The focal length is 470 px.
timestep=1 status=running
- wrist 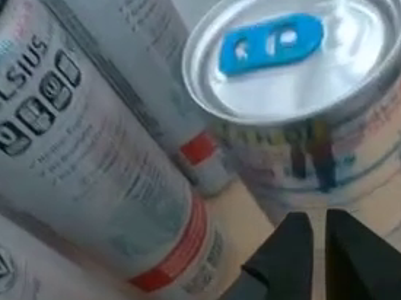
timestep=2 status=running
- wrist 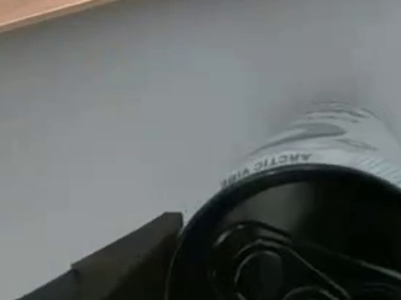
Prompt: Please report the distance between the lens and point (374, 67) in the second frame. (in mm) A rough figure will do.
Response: about 210 mm

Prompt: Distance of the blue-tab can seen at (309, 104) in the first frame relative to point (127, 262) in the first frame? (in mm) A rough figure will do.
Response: about 109 mm

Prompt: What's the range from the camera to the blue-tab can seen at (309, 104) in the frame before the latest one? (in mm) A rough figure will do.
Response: about 100 mm

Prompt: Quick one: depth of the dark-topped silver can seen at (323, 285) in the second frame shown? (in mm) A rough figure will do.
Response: about 81 mm

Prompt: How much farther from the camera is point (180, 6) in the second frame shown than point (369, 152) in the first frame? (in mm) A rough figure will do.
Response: 125 mm

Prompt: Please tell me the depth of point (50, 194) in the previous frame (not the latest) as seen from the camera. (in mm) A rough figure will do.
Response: about 145 mm

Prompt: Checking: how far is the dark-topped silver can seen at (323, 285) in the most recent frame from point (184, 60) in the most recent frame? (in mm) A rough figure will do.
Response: about 174 mm

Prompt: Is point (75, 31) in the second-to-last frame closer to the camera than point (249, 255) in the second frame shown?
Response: no

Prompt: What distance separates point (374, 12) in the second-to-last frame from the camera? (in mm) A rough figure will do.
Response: about 107 mm

